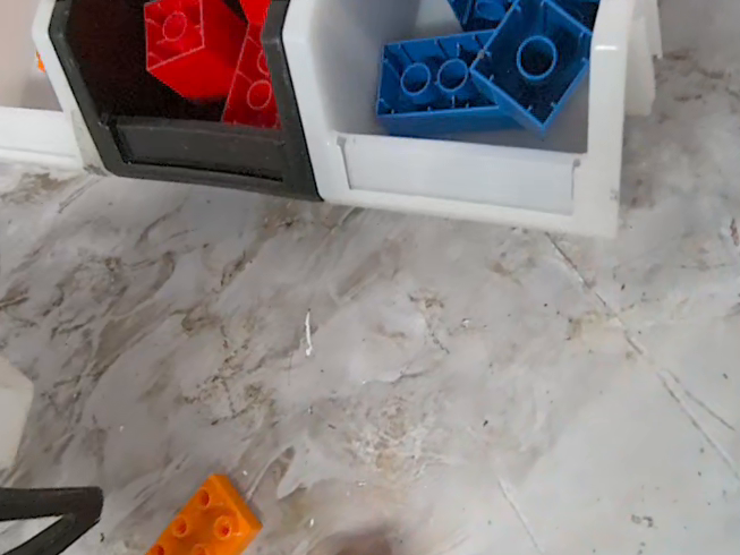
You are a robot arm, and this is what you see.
distance camera to the bins at pixel (x=451, y=177) (millimeters) ... 284
the spot at pixel (x=60, y=532) depth from viewpoint (millimeters) ... 308
closer to viewer the spot at pixel (x=215, y=488) vs the spot at pixel (x=47, y=195) ... spot at pixel (x=215, y=488)
larger camera distance the spot at pixel (x=679, y=505) or the spot at pixel (x=397, y=492) ... spot at pixel (x=397, y=492)
the bins at pixel (x=451, y=177) distance from the spot at pixel (x=59, y=254) (millimeters) ... 241
